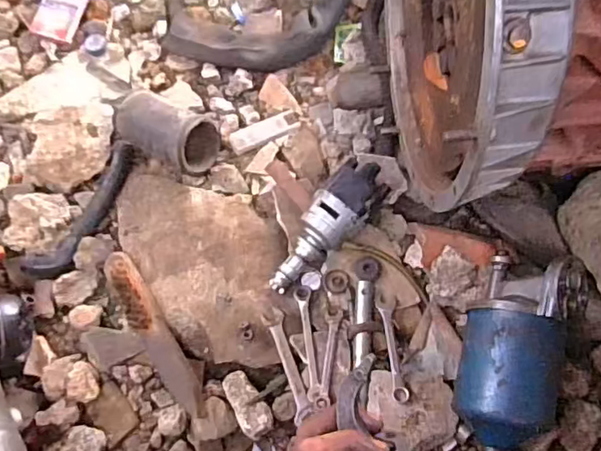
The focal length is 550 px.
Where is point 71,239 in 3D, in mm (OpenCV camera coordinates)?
(-291, 24, 764)

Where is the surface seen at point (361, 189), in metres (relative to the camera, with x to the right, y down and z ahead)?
(0.076, -0.040, 0.683)

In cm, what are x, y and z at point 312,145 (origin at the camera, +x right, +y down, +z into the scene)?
(2.1, -10.7, 80.1)

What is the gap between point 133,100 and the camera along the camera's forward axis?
78.6cm

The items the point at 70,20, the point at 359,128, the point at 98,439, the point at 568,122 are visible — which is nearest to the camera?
the point at 568,122

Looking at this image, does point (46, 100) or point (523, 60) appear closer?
point (523, 60)

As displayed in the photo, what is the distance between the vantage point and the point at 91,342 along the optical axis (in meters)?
0.706

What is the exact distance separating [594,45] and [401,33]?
29.8 centimetres

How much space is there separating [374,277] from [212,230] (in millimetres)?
220

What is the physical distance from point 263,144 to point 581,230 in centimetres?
44.4

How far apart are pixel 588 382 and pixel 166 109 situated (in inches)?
24.63

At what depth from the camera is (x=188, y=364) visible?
0.651 meters

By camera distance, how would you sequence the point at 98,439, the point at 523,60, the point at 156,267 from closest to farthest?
the point at 523,60 → the point at 98,439 → the point at 156,267

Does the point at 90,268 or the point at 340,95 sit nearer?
the point at 90,268

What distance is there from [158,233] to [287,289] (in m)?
0.184

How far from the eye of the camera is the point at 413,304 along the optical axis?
2.242 ft

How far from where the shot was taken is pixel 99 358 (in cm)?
69.8

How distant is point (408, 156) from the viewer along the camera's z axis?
68.5 centimetres

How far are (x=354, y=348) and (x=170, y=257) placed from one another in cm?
26.4

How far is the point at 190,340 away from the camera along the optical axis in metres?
0.692

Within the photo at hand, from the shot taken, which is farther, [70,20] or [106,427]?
[70,20]

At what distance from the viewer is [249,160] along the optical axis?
2.651 feet

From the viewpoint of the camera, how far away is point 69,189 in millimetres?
796
